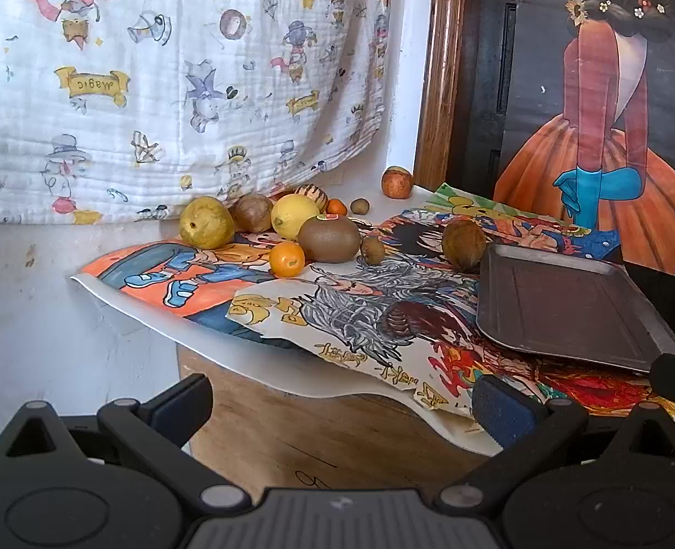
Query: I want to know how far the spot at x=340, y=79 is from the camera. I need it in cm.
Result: Approximately 61.2 centimetres
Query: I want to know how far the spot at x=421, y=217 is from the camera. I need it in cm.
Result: Approximately 65.7 centimetres
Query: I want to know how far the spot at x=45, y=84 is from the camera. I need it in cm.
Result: Approximately 22.0 centimetres
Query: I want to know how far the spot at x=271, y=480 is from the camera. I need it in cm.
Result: Approximately 45.9 centimetres
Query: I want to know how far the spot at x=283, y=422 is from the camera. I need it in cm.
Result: Approximately 41.1 centimetres
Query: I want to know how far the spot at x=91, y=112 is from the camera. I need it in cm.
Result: Approximately 26.5 centimetres
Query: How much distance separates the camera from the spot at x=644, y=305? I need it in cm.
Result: Approximately 34.7 centimetres
